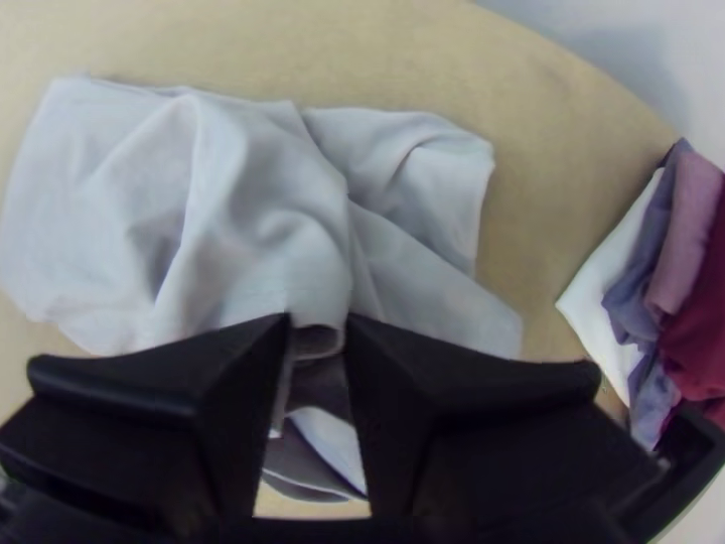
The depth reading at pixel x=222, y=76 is 17.9 centimetres.
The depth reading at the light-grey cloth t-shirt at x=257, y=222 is 10.2 centimetres.
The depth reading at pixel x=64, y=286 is 11.3 centimetres.
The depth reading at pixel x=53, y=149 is 11.4 centimetres.
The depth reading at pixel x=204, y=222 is 9.6 centimetres.
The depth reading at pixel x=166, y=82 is 17.3 centimetres.
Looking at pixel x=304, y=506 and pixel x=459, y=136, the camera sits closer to pixel x=459, y=136.
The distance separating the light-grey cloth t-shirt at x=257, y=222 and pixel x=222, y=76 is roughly 14.2 centimetres.
